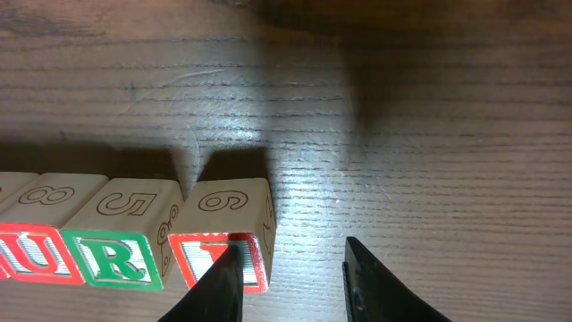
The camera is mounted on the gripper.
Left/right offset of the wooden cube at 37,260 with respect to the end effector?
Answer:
left: 9.0 centimeters
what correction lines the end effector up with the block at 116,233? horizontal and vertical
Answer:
left: 5.5 centimeters; up: 1.0 centimeters
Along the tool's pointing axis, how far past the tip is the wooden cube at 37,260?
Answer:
about 0.8 centimeters
